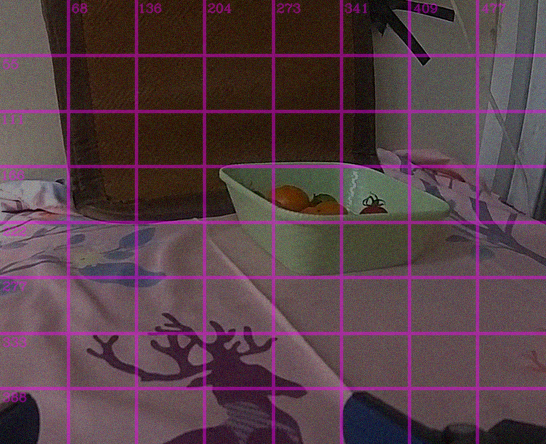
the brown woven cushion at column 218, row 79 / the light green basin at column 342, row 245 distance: 265 mm
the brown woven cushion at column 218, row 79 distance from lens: 523 mm
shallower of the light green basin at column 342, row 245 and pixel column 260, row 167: the light green basin at column 342, row 245
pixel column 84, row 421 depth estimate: 200 mm
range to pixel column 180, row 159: 536 mm
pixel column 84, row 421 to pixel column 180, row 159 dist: 374 mm
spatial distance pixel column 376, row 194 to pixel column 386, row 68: 232 mm
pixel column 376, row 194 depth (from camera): 491 mm
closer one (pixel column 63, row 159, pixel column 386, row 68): pixel column 63, row 159
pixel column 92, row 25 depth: 451 mm
